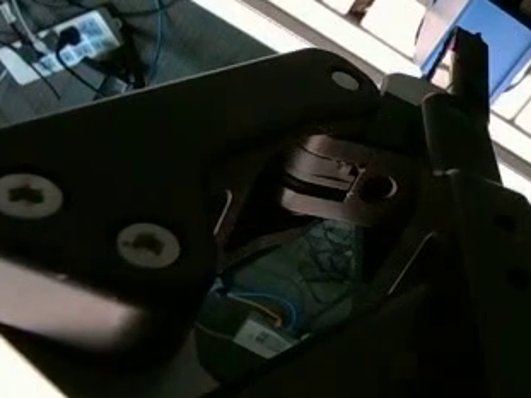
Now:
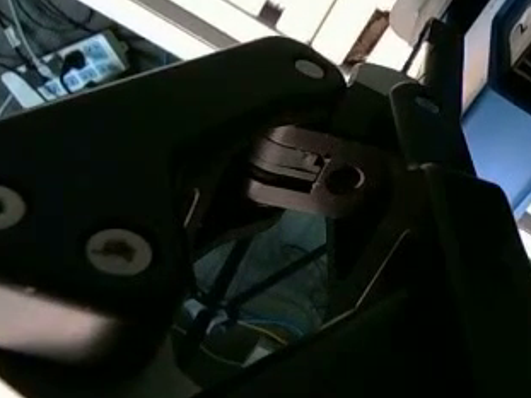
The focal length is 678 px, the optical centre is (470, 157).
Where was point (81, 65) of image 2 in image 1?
[76, 41]
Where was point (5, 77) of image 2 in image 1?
[1, 53]
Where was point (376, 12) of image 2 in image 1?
out of view
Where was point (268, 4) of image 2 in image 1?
out of view
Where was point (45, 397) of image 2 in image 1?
on the gripper
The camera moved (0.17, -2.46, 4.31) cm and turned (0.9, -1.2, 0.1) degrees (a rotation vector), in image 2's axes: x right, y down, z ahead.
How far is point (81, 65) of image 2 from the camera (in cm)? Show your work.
In image 1: (76, 41)
Lens distortion: small
Without the rotation = (76, 41) rotated by (-0.9, 1.2, -0.1) degrees = (96, 54)
Parallax in x = 96 − 81 = 15 px
Pixels from centre = 96 − 470 = -374 px
Depth = (focal length × move right − pixels from centre × move ahead) ÷ parallax = (678 × 0.17 − (-374) × 4.31) ÷ 15 = (115.26 − (-1611.94)) ÷ 15 = 1727.2 ÷ 15 = 115.1 cm
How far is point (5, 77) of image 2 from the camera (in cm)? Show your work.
In image 1: (1, 53)
Lens distortion: too large to triangulate
Depth by eye ≈ 118.7 cm
